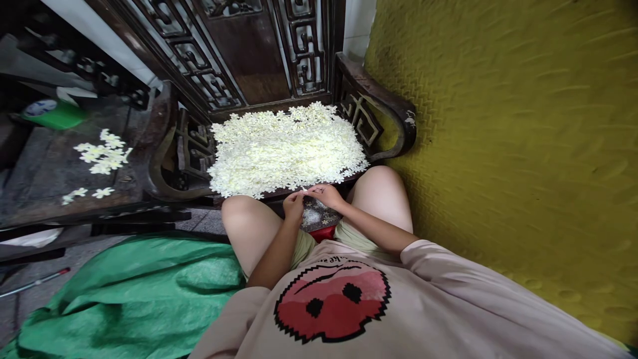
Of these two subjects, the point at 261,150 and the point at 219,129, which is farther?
the point at 219,129

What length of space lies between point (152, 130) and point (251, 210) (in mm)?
366

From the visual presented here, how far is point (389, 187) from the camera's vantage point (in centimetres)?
42.2

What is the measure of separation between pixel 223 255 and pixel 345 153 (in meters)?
0.608

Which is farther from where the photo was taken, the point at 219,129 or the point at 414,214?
the point at 219,129

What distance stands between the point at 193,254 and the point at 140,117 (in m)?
0.606

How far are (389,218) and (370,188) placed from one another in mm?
115

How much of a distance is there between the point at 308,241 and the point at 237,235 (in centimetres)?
18.2

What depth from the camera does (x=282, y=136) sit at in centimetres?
53.6

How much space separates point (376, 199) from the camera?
430mm

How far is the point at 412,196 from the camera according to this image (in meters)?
0.473

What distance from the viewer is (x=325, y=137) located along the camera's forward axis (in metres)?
0.528

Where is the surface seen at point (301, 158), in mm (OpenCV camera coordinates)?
(-39, -89, 486)

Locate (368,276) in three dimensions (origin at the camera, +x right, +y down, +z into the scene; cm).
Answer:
(8.3, 19.7, 24.2)

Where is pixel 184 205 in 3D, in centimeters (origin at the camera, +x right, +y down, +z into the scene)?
(-63.6, 16.4, 76.6)

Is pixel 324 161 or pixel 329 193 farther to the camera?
pixel 324 161

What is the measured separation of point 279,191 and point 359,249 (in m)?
0.336

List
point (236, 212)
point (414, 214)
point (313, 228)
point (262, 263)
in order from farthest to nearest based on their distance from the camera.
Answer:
point (313, 228) → point (414, 214) → point (236, 212) → point (262, 263)

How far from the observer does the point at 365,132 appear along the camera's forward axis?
1.791ft

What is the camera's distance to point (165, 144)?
1.267 ft

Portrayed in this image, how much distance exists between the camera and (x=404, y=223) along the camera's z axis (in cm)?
40.3

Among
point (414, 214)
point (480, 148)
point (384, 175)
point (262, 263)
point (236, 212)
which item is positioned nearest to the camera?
point (480, 148)

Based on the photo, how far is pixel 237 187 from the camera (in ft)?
1.727
